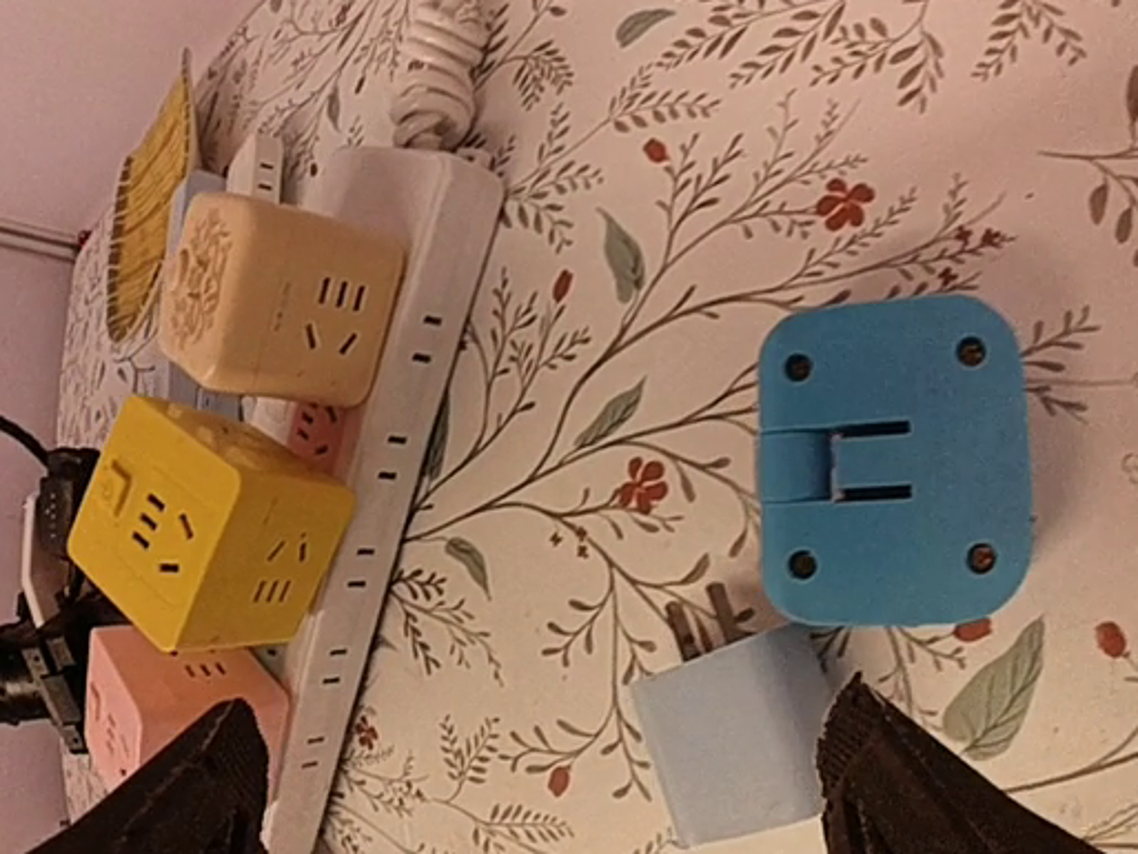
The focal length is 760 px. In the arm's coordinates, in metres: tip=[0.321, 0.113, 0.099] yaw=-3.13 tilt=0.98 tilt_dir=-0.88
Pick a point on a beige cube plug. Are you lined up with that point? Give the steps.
Beige cube plug: at (280, 293)
Going straight down, the gripper lands at: (769, 670)
Error right in the image: about -0.114 m
Error up in the image: about 0.098 m
Image right, in the arm's axes = (cos(yaw), sin(yaw)) = (cos(-3.13), sin(-3.13)) = (-1.000, -0.012)
Image up, in the arm's axes = (-sin(yaw), cos(yaw)) = (0.012, -1.000)
Move = error right * image right + error up * image up = -0.114 * (-1.000, -0.012) + 0.098 * (0.012, -1.000) = (0.115, -0.097) m
Goal = tip + move = (0.321, 0.113) + (0.115, -0.097) = (0.436, 0.016) m
Length of the move = sqrt(0.115^2 + (-0.097)^2) = 0.150 m
Lined up (within 0.02 m)? 0.150 >= 0.02, so no
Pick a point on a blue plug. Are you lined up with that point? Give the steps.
Blue plug: at (892, 433)
Going straight down, the gripper lands at: (769, 670)
Error right in the image: about 0.028 m
Error up in the image: about 0.046 m
Image right, in the arm's axes = (cos(yaw), sin(yaw)) = (cos(-3.13), sin(-3.13)) = (-1.000, -0.012)
Image up, in the arm's axes = (-sin(yaw), cos(yaw)) = (0.012, -1.000)
Move = error right * image right + error up * image up = 0.028 * (-1.000, -0.012) + 0.046 * (0.012, -1.000) = (-0.027, -0.046) m
Goal = tip + move = (0.321, 0.113) + (-0.027, -0.046) = (0.294, 0.067) m
Length of the move = sqrt((-0.027)^2 + (-0.046)^2) = 0.053 m
Lined up (within 0.02 m)? 0.053 >= 0.02, so no
